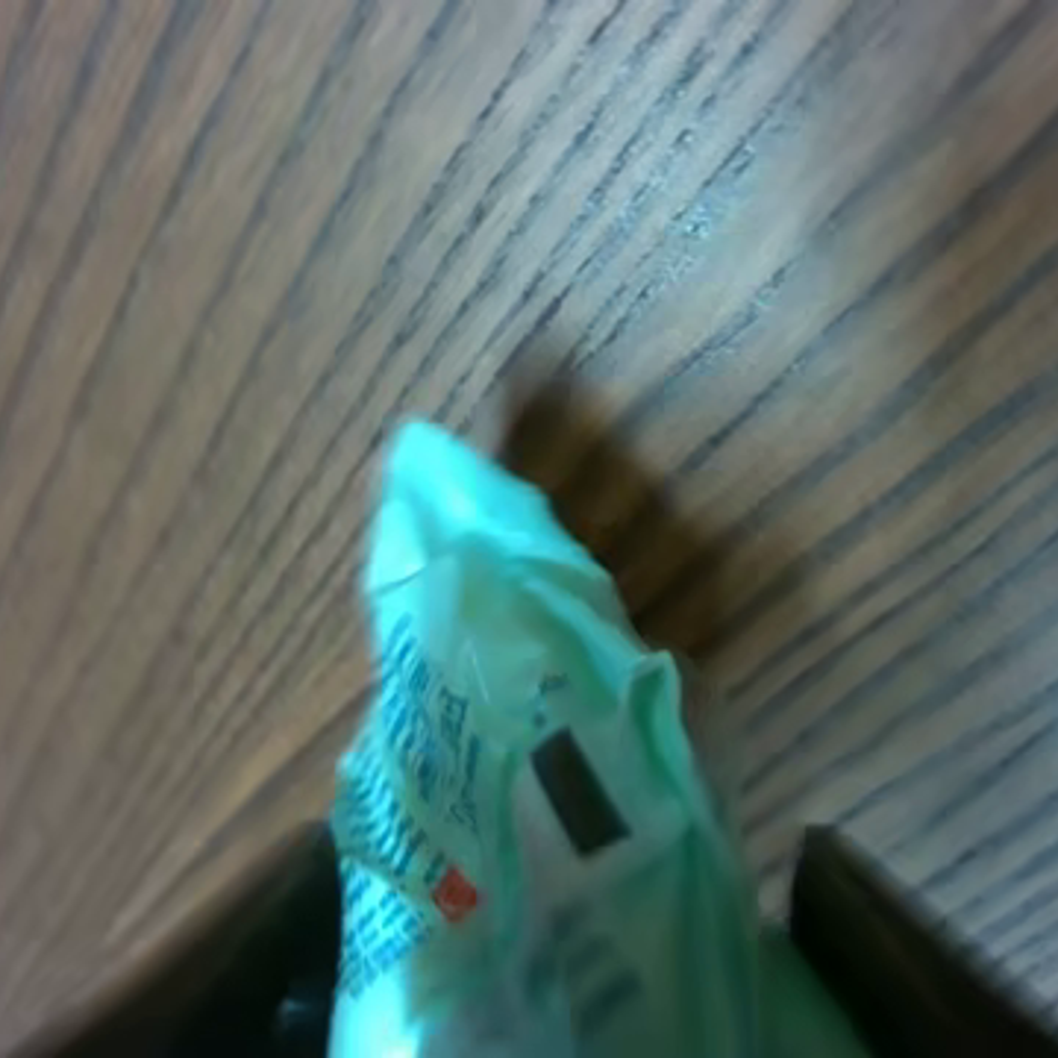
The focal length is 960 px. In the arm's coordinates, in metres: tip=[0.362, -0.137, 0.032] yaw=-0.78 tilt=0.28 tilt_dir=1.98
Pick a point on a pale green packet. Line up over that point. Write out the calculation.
Pale green packet: at (548, 897)
Spot straight below the gripper: (559, 875)
Offset right in the image: about 0.002 m
Offset up in the image: about 0.008 m, ignoring height (the point only appears below the landing spot because of the viewpoint)
Image right, in the arm's axes = (cos(yaw), sin(yaw)) = (cos(-0.78), sin(-0.78)) = (0.711, -0.703)
Image up, in the arm's axes = (-sin(yaw), cos(yaw)) = (0.703, 0.711)
Move = offset right * image right + offset up * image up = 0.002 * (0.711, -0.703) + 0.008 * (0.703, 0.711) = (0.007, 0.004) m
New position = tip + move = (0.362, -0.137) + (0.007, 0.004) = (0.369, -0.133) m
Distance to move = sqrt(0.007^2 + 0.004^2) = 0.008 m
Already lined up (within 0.02 m)? 0.008 < 0.02, so yes
